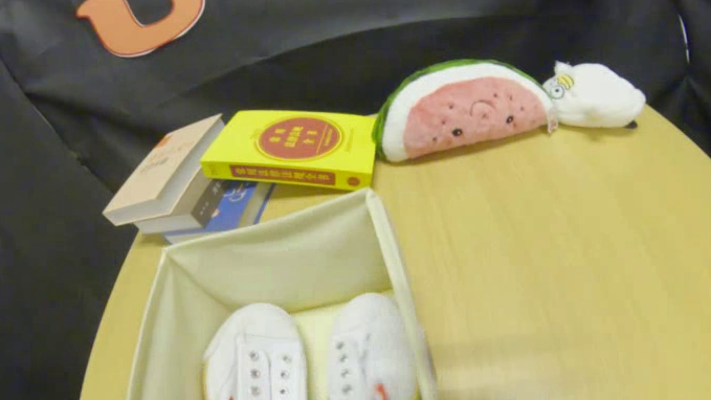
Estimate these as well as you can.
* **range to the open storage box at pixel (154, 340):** 20.7 cm
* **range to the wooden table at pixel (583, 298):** 28.5 cm
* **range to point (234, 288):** 29.9 cm
